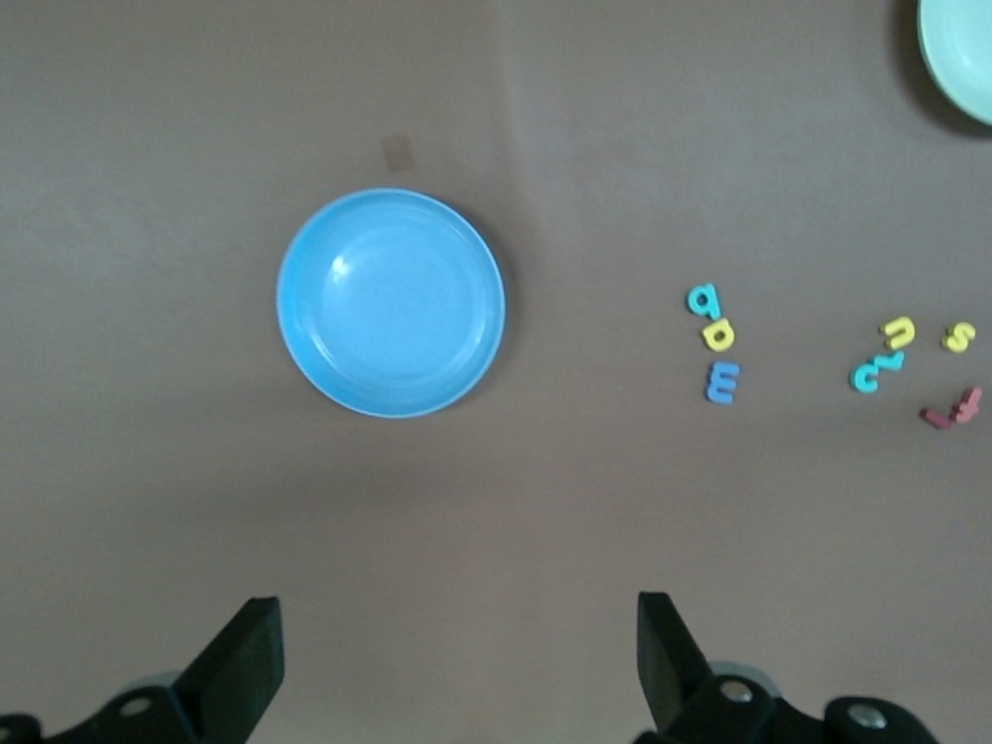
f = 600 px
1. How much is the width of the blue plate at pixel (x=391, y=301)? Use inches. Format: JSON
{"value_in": 7.8}
